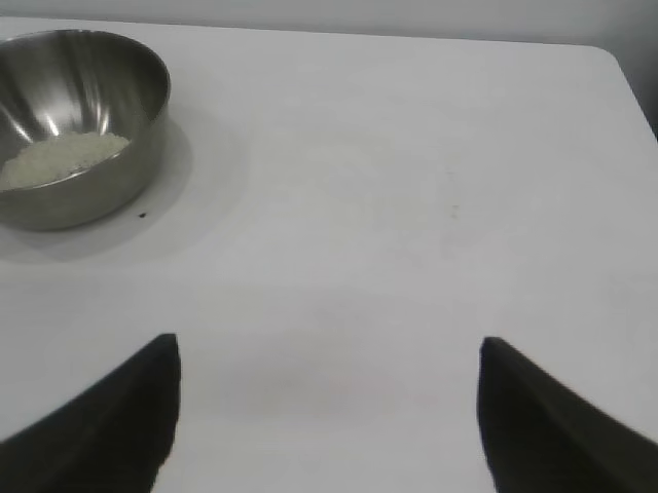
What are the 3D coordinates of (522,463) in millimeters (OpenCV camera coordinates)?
(35, 42, 98)

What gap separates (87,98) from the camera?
0.51 metres

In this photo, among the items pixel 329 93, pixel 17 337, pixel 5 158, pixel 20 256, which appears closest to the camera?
pixel 17 337

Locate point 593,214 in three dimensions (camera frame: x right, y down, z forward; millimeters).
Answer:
(224, -18, 455)

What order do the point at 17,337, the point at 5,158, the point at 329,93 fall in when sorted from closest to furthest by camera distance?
1. the point at 17,337
2. the point at 5,158
3. the point at 329,93

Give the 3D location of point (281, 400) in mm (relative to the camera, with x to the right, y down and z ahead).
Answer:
(-33, 107, 344)

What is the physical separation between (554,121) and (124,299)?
0.44 metres

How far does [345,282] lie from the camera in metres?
0.41

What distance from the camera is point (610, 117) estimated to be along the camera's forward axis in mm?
545

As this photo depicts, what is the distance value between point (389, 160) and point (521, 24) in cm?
30.5

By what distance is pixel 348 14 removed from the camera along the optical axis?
666 mm

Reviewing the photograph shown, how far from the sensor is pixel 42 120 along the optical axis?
498 mm

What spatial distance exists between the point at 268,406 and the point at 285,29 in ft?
1.67

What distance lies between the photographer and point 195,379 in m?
0.35

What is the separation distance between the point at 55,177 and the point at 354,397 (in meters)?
0.33

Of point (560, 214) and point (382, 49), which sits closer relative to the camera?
point (560, 214)

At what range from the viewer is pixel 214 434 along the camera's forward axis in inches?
12.95

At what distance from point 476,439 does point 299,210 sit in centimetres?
22.7

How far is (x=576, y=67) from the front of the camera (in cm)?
60.7

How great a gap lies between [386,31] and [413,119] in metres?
0.20

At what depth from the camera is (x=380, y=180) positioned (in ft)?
1.57

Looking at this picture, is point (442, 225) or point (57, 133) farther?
point (57, 133)

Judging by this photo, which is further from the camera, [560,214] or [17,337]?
[560,214]
